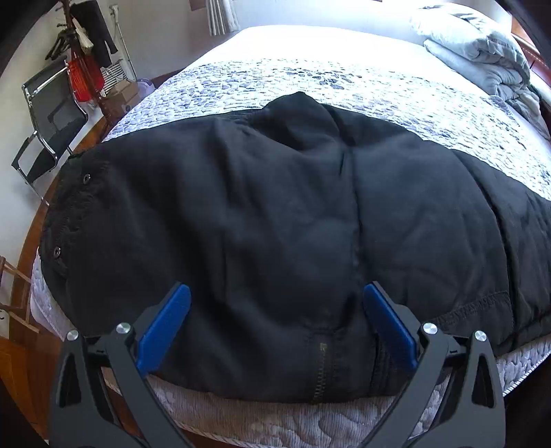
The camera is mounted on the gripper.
Need the closer of the bed at [344, 79] and point [347, 385] to the camera. Reply in plain English.
=> In the depth comparison of the bed at [344, 79] and point [347, 385], the closer one is point [347, 385].
Distance from the bed at [344, 79] to the zip at [320, 365]? Reply in plain English.
=> Straight-line distance, the zip at [320, 365] to the bed at [344, 79]: 48.6 centimeters.
Between the zip at [320, 365] and the pants at [275, 224], which is nearer the lens? Reply in plain English.
=> Of the pants at [275, 224] and the zip at [320, 365], the one in front from the camera's view is the zip.
Which is nearer to the camera, would you say: point [172, 325] or point [162, 76]? Reply in plain English.
=> Point [172, 325] and point [162, 76] differ in depth, and the closer of them is point [172, 325].
